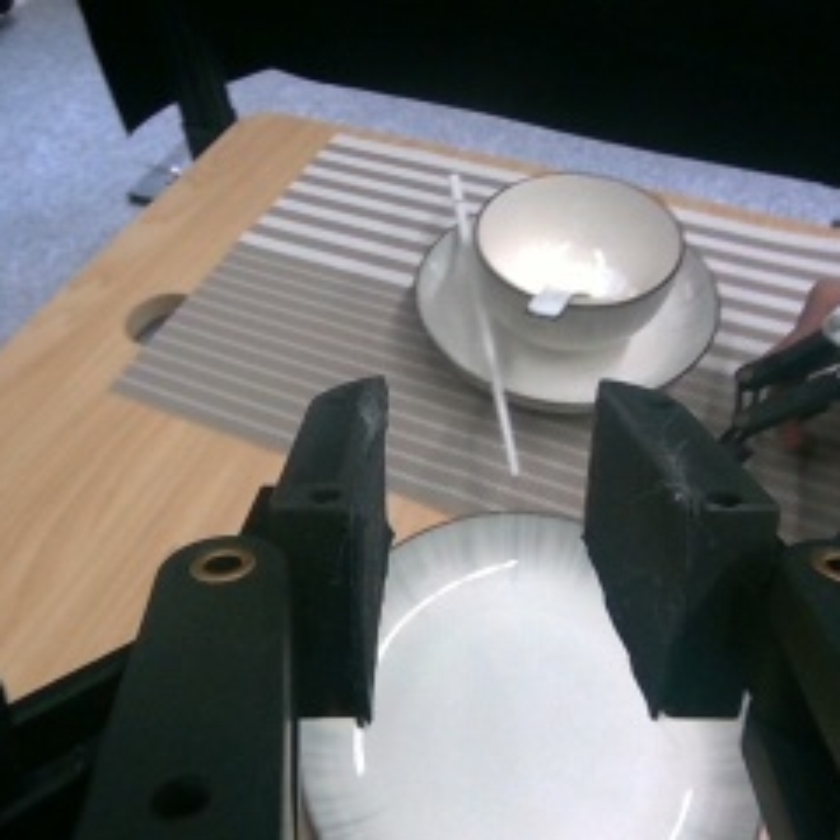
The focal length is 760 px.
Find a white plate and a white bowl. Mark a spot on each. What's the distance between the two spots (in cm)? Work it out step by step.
White plate: at (509, 747), depth ≈ 31.0 cm
White bowl: at (575, 236), depth ≈ 45.7 cm
Difference across the image ≈ 25.1 cm
Depth difference = 45.7 - 31.0 = 14.7 cm
Straight-line distance = √(difference across the image² + depth difference²) = √(25.1² + 14.7²) = 29.1 cm
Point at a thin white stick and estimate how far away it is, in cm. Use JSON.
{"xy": [488, 351], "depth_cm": 41.3}
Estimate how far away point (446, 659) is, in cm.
33.2
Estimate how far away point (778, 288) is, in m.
0.49
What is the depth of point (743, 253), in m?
0.51
